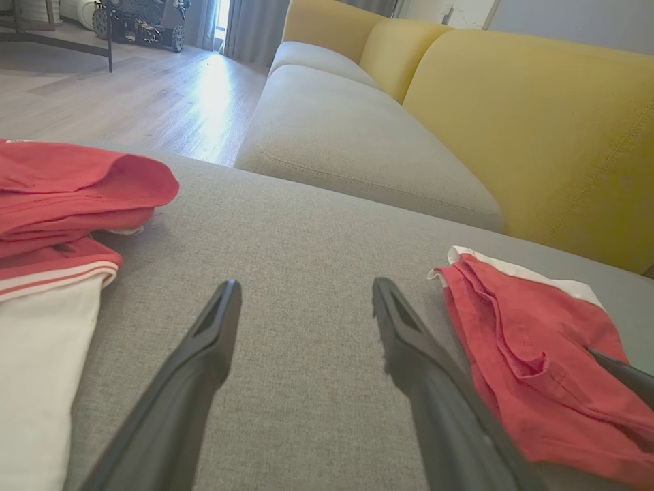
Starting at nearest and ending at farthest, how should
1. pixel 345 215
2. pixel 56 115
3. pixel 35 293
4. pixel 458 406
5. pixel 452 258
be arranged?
pixel 458 406 < pixel 35 293 < pixel 452 258 < pixel 345 215 < pixel 56 115

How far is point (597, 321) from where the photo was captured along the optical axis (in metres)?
0.262

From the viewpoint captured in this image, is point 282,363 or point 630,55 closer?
point 282,363

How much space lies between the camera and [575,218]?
652 millimetres

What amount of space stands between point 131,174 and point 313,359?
184 mm

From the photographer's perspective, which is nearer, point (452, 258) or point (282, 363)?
point (282, 363)

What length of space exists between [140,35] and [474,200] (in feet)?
9.999

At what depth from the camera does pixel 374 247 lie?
337 mm

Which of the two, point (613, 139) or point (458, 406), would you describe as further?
point (613, 139)

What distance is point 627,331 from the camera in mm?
346

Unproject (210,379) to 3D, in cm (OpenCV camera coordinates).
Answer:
(-2.7, 3.1, 7.3)

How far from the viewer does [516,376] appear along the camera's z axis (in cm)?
19.8

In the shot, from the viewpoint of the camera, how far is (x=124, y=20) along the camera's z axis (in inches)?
98.07

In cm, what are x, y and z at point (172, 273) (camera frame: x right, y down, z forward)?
(-11.1, 2.0, 23.2)

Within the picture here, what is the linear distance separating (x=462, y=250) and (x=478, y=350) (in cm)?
10.1

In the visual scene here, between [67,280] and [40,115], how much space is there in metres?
1.443

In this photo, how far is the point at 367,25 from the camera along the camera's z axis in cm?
245.6

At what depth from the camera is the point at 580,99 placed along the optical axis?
0.661 metres

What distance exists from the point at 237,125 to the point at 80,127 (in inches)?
28.39

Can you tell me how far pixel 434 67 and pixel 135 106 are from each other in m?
1.315

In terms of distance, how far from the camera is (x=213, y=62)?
110.67 inches

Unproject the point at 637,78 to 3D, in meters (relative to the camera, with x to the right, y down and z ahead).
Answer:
(0.529, -0.285, 0.583)

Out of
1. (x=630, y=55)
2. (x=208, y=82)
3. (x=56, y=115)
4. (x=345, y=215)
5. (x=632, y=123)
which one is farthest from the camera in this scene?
(x=208, y=82)
